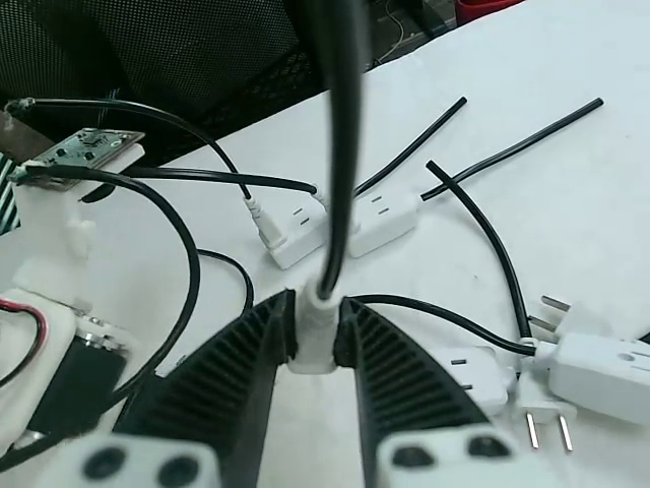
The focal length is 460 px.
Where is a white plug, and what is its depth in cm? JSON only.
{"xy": [314, 350], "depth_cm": 12.7}
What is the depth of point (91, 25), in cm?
54.9
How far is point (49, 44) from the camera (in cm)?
54.9
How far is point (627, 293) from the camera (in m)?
0.22
